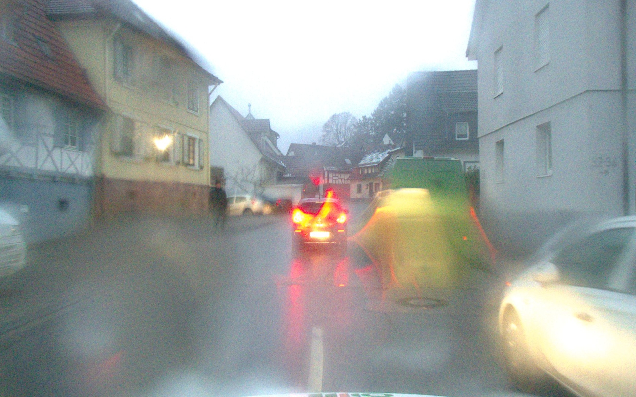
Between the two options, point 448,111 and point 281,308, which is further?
point 448,111

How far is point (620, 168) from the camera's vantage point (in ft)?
35.9

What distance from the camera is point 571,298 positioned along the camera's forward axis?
147 inches

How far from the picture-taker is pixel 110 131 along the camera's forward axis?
787 inches

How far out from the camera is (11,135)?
8592 millimetres

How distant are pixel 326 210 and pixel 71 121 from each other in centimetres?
961

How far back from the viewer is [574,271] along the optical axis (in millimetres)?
3946

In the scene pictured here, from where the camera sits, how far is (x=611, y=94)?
36.0 feet

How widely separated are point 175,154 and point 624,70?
64.2ft

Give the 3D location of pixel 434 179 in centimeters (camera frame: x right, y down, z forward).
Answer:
(270, -37, 1295)

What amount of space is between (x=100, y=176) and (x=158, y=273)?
10.4m

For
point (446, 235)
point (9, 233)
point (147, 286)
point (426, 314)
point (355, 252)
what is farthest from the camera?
point (355, 252)

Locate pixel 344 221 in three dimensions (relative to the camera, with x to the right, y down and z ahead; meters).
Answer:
(0.58, 0.69, 14.86)

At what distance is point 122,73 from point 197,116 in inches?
288

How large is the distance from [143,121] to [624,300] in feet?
71.8

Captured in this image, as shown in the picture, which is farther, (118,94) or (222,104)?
(222,104)

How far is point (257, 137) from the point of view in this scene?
4855cm

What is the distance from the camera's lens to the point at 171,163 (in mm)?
25311

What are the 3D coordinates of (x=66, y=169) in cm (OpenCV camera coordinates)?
(-846, -82, 1761)

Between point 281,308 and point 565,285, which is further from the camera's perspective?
point 281,308

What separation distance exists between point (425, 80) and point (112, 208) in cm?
2658

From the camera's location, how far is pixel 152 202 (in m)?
23.3

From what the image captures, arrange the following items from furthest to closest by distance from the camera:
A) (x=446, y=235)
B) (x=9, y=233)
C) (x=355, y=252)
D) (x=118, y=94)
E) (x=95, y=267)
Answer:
(x=118, y=94) → (x=355, y=252) → (x=446, y=235) → (x=95, y=267) → (x=9, y=233)
